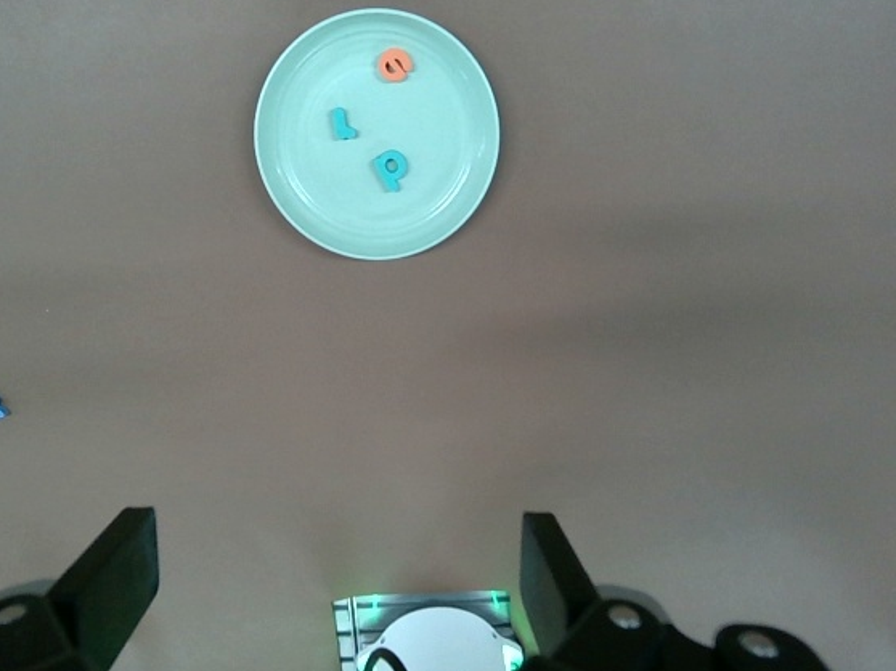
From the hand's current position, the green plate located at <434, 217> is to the right.
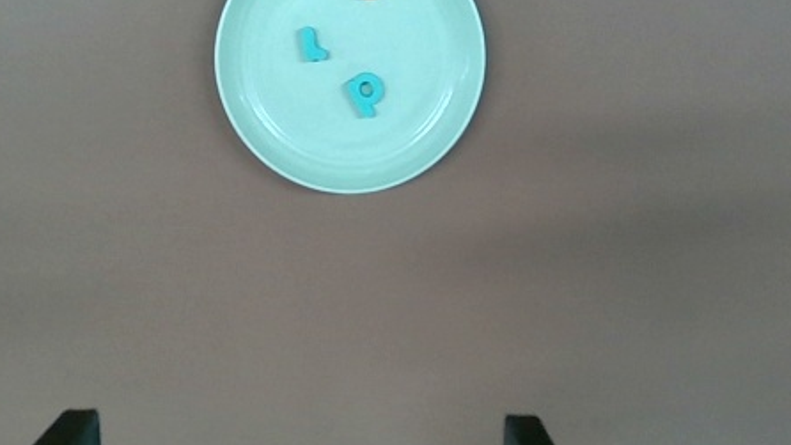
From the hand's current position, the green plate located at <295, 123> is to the left.
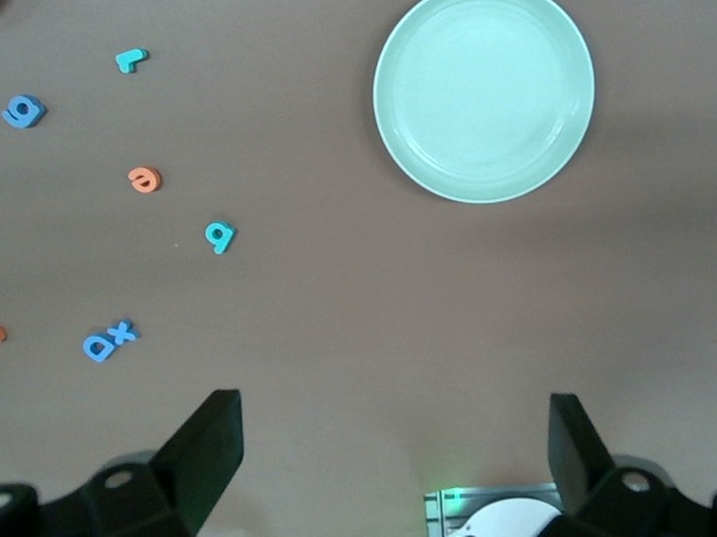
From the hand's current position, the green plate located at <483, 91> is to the right.
